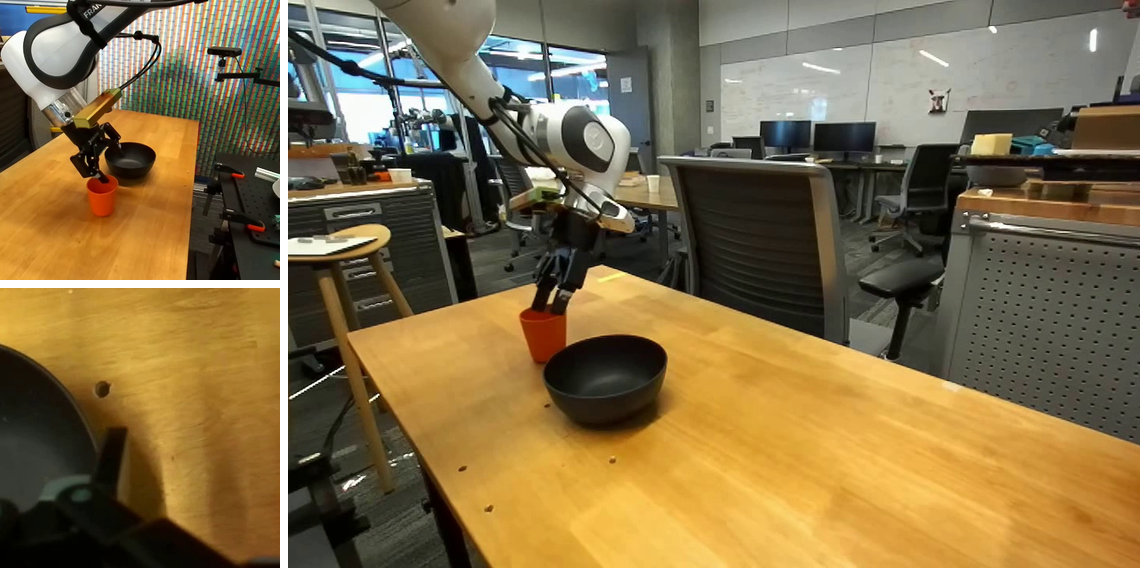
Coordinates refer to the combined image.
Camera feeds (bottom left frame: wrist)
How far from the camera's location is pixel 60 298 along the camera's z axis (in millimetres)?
313

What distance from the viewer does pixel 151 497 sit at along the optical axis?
280 mm

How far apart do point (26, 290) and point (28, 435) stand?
94 mm

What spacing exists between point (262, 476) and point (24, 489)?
0.14 meters

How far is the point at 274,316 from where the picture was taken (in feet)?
0.89

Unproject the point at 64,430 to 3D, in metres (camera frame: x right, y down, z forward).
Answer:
(-0.041, 0.001, 0.281)

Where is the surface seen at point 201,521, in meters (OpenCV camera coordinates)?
(0.033, 0.049, 0.270)

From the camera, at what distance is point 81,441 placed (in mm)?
271

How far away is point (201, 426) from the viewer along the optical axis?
276 mm

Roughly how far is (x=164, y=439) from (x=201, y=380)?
3.8cm

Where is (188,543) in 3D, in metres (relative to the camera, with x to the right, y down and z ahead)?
(0.009, 0.021, 0.092)

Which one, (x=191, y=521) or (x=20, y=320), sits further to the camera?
(x=20, y=320)

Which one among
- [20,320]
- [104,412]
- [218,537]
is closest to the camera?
[218,537]

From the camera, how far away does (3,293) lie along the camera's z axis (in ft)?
1.07

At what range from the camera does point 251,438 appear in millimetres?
267

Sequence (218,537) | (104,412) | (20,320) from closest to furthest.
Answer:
(218,537), (104,412), (20,320)

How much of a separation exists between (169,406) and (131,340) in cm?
4.7

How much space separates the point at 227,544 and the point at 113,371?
0.379 feet

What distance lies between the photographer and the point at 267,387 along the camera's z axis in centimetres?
26.8

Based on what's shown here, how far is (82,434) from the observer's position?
0.26 meters

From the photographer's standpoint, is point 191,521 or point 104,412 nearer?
point 191,521

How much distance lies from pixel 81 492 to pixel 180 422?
0.17 m
